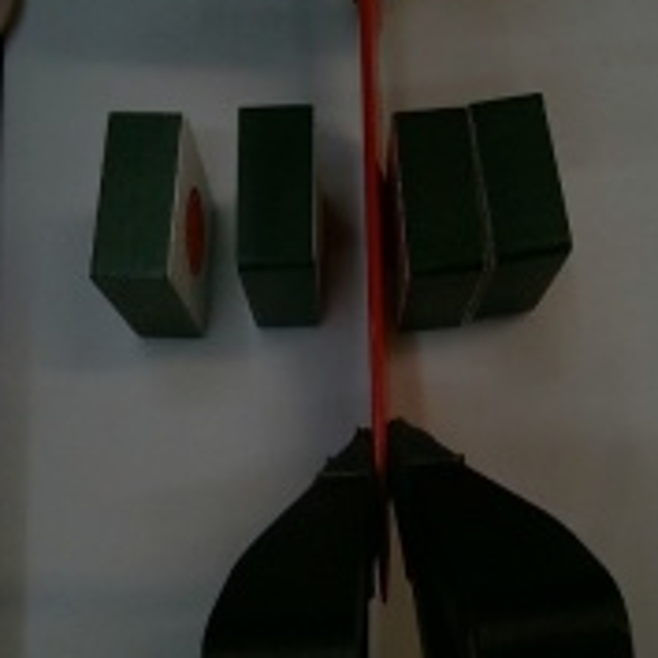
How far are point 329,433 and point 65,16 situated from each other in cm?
15.2

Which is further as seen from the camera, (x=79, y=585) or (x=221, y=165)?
(x=221, y=165)

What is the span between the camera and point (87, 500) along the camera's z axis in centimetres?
17.8

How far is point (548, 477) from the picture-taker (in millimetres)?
171

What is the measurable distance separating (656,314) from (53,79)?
217 mm

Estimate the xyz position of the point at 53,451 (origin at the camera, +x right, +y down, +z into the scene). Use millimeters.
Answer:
(-85, 29, 182)

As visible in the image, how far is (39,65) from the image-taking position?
0.709 ft

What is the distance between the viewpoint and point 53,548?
175 mm

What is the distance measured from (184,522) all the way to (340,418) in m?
0.053

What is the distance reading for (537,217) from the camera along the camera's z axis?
14.7 cm

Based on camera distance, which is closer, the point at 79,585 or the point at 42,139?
the point at 79,585

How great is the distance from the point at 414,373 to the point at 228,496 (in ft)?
0.210

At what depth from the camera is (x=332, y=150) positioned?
0.658 feet

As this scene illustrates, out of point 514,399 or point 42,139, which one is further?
point 42,139

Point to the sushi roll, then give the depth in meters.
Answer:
(276, 213), 0.154 meters

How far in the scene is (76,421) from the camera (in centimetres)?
18.4

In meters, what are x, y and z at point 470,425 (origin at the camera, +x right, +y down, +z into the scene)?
(0.044, 0.023, 0.176)

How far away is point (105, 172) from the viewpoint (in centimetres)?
15.9
